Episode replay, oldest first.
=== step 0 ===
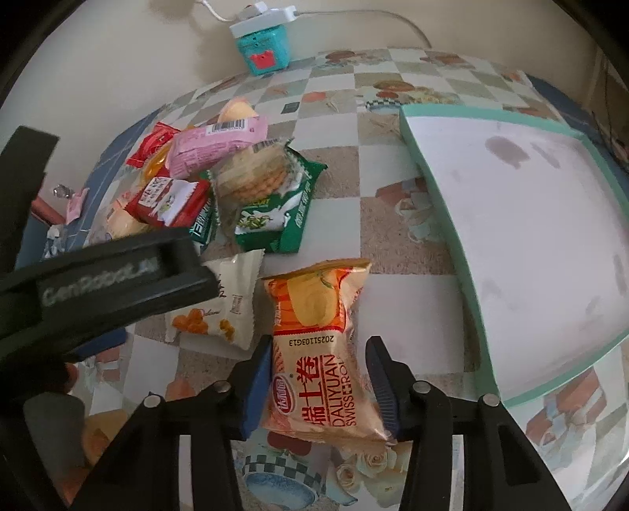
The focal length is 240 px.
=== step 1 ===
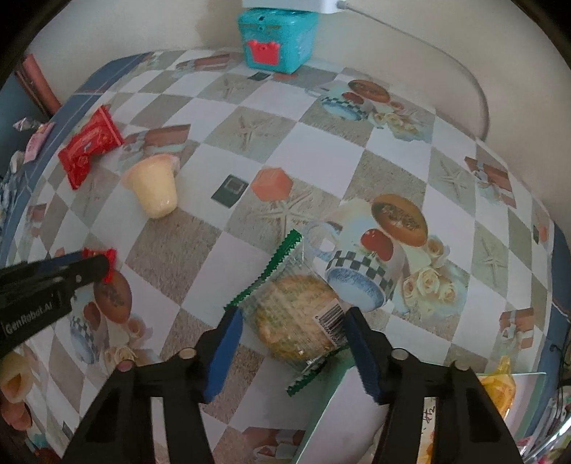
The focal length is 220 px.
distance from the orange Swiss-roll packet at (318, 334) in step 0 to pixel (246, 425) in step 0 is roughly 5.2 centimetres
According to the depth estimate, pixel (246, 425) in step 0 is 6.4 centimetres from the camera.
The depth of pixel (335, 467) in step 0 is 10.4 centimetres.
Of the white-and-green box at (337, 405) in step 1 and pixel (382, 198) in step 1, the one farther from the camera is pixel (382, 198) in step 1.
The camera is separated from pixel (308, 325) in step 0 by 10.8 centimetres.
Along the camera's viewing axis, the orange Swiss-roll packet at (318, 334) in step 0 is 10.6 centimetres out.
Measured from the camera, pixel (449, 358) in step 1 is 11.8 centimetres away.
